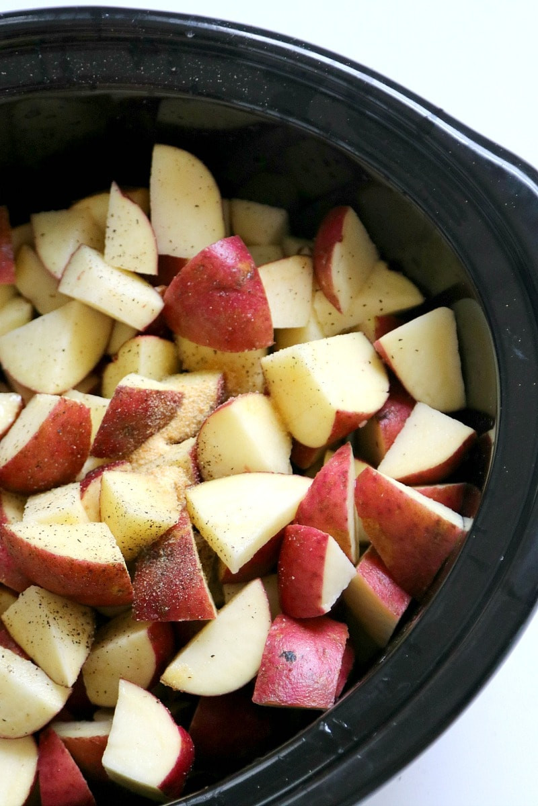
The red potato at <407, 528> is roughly 3 cm across.
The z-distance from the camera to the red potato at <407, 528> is 42 cm.
